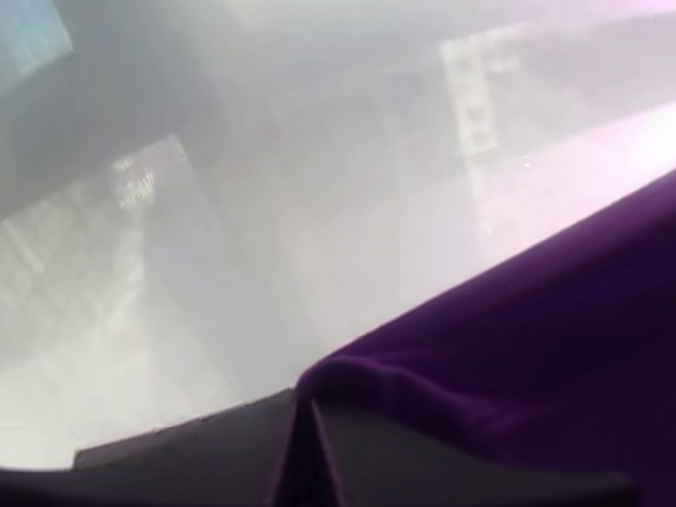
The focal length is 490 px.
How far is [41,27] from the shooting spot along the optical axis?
28.4 centimetres

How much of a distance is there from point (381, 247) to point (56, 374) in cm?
35.5

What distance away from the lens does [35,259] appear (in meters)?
0.372

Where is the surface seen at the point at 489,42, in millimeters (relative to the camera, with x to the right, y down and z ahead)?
(122, -166, 345)

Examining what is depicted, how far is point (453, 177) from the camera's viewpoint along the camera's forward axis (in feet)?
1.305

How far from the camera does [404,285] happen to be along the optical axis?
16.95 inches

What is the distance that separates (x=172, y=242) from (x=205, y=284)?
4.8 centimetres

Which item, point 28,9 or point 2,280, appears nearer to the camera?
point 28,9

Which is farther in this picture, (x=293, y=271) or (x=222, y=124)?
(x=293, y=271)

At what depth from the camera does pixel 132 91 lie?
323 mm

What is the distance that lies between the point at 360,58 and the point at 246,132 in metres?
0.102

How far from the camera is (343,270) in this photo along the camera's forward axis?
0.420m

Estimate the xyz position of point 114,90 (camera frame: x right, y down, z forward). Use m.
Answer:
(-0.164, -0.124, 0.320)

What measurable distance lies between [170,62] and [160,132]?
0.181 ft

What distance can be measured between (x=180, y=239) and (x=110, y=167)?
8.4 cm

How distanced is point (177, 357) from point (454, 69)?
1.124ft

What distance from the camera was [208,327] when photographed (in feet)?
1.381

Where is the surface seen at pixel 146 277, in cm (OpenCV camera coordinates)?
(-16.6, 2.0, 39.9)

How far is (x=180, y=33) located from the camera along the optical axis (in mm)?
309

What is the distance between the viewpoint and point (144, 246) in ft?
1.264
